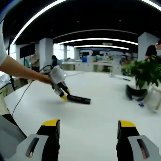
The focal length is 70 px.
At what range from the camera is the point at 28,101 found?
0.402 metres

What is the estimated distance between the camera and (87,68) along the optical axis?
291.9 centimetres

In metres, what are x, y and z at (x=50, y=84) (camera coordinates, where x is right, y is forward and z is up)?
(-0.162, 0.354, -0.016)

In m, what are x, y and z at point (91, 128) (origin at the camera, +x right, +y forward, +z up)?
(0.039, 0.231, -0.189)

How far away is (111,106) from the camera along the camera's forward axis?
1.140 ft

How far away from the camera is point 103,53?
493.6 cm

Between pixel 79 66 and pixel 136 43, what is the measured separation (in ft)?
13.458

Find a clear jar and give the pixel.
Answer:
(155,99)

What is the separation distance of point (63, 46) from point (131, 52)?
5.316 meters

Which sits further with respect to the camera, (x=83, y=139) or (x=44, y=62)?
(x=44, y=62)

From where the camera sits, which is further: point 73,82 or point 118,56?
point 118,56

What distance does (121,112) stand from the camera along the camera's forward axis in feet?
0.957

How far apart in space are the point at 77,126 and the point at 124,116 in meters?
0.227

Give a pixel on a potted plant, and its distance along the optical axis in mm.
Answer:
[146, 72], 314 mm

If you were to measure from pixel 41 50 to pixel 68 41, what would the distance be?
2.086 metres

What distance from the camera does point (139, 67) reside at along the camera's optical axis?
370 mm

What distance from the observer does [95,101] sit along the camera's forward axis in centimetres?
41.1

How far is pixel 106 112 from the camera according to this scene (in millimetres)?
313

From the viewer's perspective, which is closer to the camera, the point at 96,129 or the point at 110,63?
the point at 96,129
